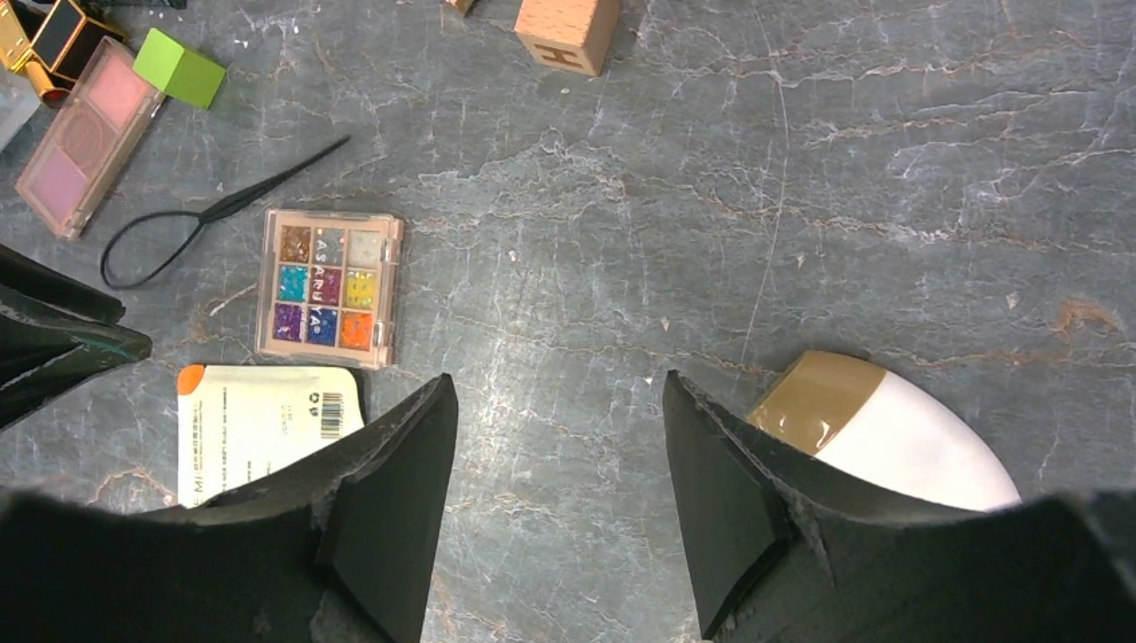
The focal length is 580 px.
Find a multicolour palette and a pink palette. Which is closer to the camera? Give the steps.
Multicolour palette: pixel (324, 314), depth ≈ 27.6 cm
Pink palette: pixel (105, 117), depth ≈ 31.1 cm
Compare the depths: 27.6 < 31.1
Closer: multicolour palette
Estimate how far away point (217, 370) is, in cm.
29.8
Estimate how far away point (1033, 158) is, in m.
0.203
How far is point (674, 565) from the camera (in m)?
0.237
